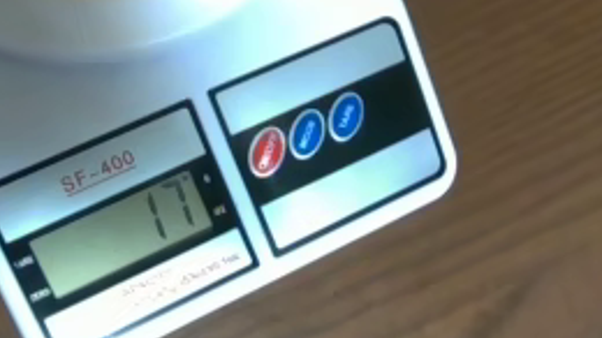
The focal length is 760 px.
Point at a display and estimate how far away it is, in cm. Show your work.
Position in the image: (158, 218)
Endpoints: (41, 271), (199, 199)
Apparent span = sqrt((199 - 41)**2 + (271 - 199)**2) = 174 px
Actual span ~ 5.1 cm
Depth = focal length * actual span / apparent span = 760 * 5.1 / 174 = 22.3 cm
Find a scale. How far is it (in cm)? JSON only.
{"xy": [167, 172], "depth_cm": 22.4}
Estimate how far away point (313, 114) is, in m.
0.235
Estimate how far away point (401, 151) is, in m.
0.245
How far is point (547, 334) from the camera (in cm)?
27.7
